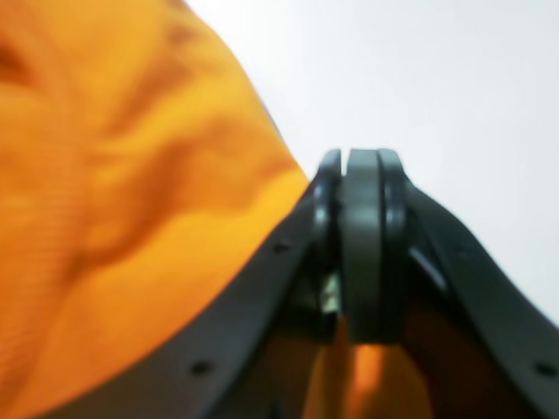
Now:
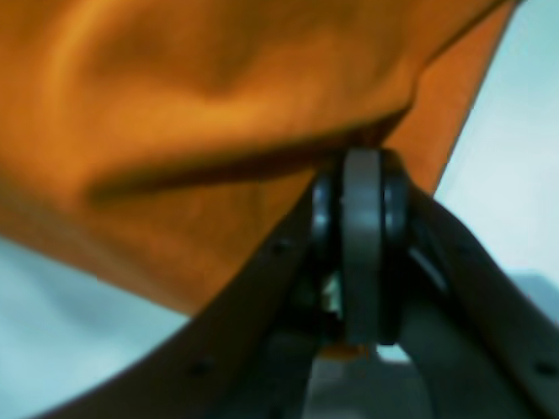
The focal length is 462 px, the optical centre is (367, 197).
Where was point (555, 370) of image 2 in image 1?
on the gripper
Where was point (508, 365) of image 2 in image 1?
on the gripper
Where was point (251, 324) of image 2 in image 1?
on the gripper
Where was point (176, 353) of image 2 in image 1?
on the gripper
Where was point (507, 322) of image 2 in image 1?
on the gripper
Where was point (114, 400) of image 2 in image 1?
on the gripper
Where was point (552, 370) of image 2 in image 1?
on the gripper
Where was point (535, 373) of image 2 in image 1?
on the gripper
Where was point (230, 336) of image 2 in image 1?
on the gripper
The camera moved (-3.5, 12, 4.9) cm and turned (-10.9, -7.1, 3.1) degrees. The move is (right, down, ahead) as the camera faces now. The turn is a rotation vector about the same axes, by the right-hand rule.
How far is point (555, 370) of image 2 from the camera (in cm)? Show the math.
In image 1: it moves with the camera, so can't triangulate
Estimated depth ~ 5.8 cm
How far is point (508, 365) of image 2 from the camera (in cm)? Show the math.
In image 1: it moves with the camera, so can't triangulate
Estimated depth ~ 5.9 cm
